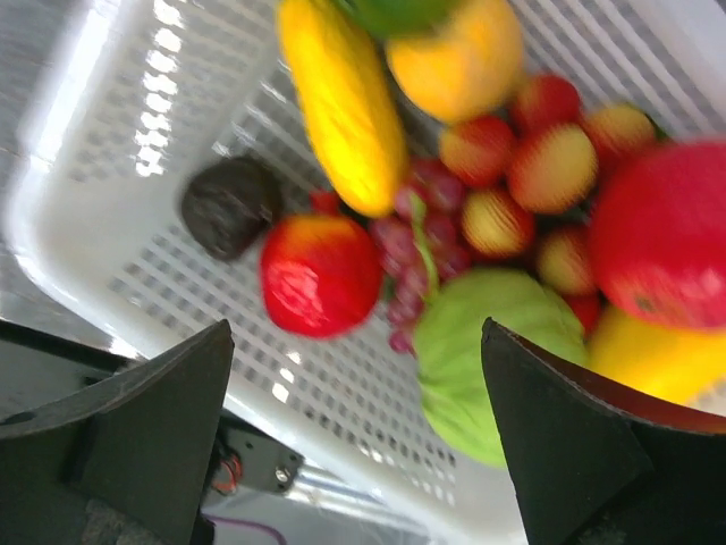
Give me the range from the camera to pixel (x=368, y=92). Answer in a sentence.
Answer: Its depth is about 22.1 centimetres.
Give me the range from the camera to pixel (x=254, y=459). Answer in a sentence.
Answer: Its depth is about 39.5 centimetres.
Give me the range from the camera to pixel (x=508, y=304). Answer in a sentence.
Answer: Its depth is about 21.3 centimetres.
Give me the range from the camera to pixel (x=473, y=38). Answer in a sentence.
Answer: Its depth is about 19.0 centimetres.
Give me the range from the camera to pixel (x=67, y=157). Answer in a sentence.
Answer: Its depth is about 18.4 centimetres.
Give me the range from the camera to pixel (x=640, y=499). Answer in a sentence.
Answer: Its depth is about 6.6 centimetres.
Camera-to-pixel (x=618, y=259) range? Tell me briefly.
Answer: 18.9 centimetres, roughly.
